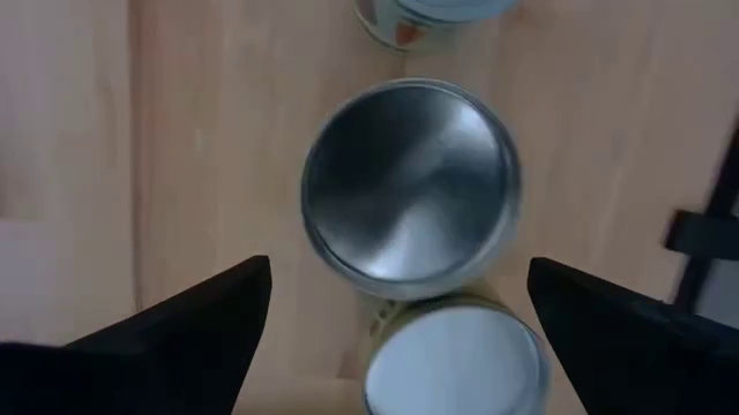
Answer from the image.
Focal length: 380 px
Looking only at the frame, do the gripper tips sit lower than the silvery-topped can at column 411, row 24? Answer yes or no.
Yes

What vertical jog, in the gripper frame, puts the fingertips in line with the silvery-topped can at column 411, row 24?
Up: 2.9 inches

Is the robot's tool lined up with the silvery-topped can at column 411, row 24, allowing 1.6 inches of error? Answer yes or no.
No

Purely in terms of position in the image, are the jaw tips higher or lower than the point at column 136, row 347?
Higher

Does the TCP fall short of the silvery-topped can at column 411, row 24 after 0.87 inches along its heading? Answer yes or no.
Yes

